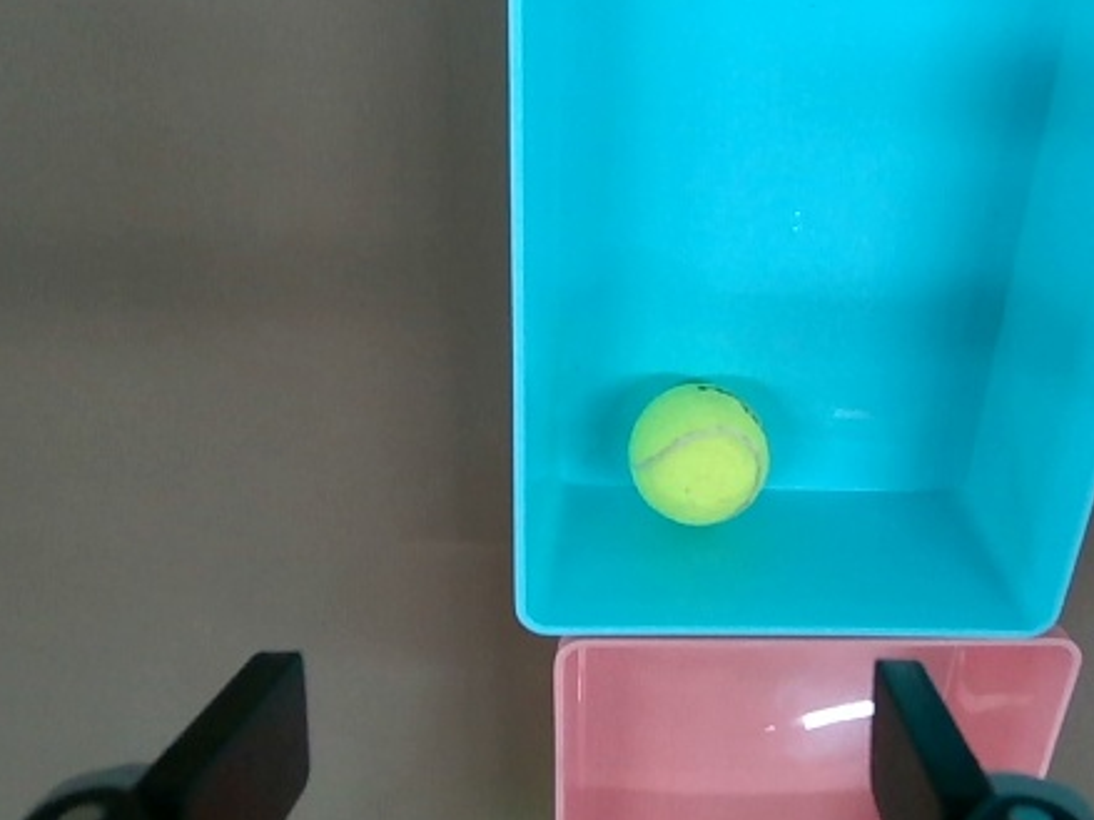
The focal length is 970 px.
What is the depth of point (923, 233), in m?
0.449
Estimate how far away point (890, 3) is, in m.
0.405
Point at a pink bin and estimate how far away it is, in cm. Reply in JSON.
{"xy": [713, 793], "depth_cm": 59.8}
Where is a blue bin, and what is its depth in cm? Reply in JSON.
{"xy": [863, 83], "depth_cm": 41.9}
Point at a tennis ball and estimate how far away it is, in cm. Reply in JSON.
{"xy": [696, 449], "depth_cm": 42.7}
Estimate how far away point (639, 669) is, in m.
0.552
